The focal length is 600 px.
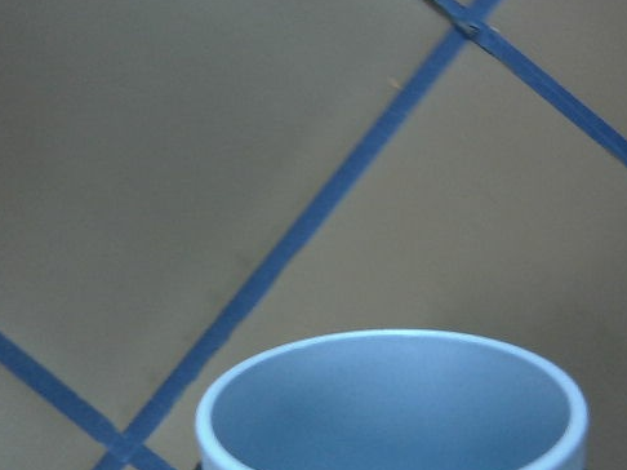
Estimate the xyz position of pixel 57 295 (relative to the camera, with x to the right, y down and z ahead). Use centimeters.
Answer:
(-10.7, 2.5, 25.4)

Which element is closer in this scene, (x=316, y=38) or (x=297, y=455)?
(x=297, y=455)

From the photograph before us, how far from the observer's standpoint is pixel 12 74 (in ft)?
0.862

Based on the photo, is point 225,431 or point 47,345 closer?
point 225,431

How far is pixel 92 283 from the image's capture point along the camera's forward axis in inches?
10.04

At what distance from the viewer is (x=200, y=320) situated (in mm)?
255

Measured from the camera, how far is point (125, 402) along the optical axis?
25.1 cm

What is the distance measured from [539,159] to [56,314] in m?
0.220

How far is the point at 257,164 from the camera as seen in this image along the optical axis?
26.3cm

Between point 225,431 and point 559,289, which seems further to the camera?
point 559,289

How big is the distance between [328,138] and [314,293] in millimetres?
68

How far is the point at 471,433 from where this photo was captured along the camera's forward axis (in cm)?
15.0

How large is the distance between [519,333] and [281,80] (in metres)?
0.153

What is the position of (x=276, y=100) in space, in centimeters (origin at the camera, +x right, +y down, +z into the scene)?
(-1.6, -5.9, 26.6)

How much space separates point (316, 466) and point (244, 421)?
0.024m

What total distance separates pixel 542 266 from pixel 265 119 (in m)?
0.139

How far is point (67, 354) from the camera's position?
25.2 centimetres

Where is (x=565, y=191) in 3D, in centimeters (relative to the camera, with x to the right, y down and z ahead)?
(11.3, -1.9, 26.6)

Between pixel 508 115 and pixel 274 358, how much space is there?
17.1 centimetres

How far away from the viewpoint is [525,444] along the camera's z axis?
141 millimetres

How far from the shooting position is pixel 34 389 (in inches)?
9.83
